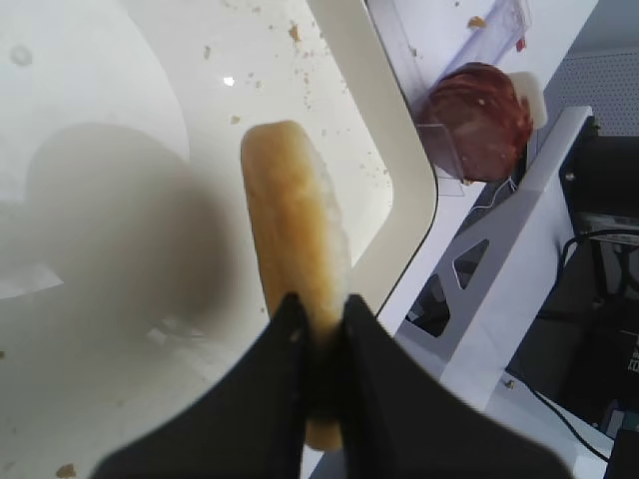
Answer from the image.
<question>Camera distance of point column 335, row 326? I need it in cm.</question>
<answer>The depth is 10.5 cm.</answer>
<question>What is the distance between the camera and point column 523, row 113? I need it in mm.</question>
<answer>The camera is 259 mm from point column 523, row 113.</answer>
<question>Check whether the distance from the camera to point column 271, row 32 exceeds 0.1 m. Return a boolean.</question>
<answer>True</answer>
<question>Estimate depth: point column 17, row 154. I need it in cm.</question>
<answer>Point column 17, row 154 sits about 14.8 cm away.</answer>
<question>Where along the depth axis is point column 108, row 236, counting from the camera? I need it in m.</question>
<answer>It's roughly 0.170 m from the lens.</answer>
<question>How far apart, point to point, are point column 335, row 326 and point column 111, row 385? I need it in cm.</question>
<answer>The distance is about 11.4 cm.</answer>
